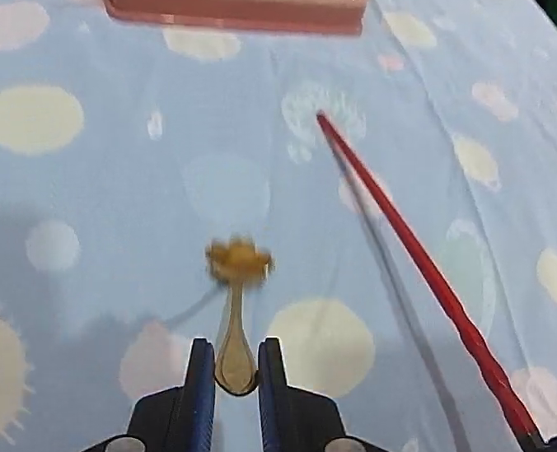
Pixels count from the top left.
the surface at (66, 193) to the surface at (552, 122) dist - 14 inches.
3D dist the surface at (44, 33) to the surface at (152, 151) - 5 inches.
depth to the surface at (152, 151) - 10 inches.
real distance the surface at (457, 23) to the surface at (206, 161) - 12 inches.
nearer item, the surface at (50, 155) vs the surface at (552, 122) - The surface at (50, 155).
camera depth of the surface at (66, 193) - 8 inches.
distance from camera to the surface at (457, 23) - 17 inches.
